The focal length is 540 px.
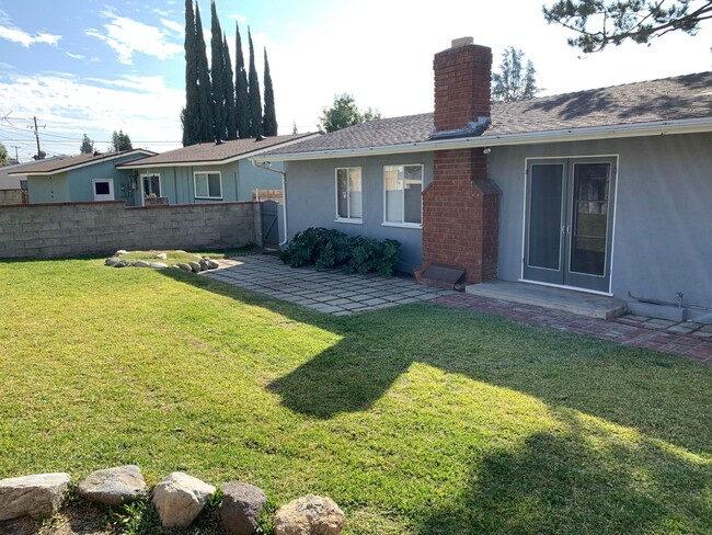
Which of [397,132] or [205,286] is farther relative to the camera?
[397,132]

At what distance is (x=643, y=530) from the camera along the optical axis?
263 centimetres

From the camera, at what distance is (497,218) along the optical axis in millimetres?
8938

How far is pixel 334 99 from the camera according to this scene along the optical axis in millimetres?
40781

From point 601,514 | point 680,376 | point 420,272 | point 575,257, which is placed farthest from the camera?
point 420,272

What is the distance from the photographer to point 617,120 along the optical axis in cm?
683

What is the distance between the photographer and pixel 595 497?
2.90m

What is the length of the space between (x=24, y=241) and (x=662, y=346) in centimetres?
1267

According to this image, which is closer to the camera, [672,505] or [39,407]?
[672,505]

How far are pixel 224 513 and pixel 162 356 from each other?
2.84 m

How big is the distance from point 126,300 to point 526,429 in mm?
6156

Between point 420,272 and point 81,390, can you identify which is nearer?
point 81,390

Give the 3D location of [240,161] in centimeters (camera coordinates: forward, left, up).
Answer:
(1917, 413, 378)

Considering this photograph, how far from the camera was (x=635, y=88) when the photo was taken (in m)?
8.65

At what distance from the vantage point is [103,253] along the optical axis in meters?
13.1

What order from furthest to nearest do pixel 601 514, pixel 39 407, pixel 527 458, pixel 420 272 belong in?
pixel 420 272, pixel 39 407, pixel 527 458, pixel 601 514

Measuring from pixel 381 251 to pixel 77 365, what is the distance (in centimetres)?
646

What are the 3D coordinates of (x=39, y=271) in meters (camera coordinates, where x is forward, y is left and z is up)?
(10.43, 6.15, -0.07)

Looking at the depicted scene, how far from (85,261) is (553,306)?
32.1 ft

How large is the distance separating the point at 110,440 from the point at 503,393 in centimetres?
296

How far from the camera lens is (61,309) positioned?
23.7 ft

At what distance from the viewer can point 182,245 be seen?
47.1 feet

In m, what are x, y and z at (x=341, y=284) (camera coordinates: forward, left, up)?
(9.52, 0.26, -0.30)
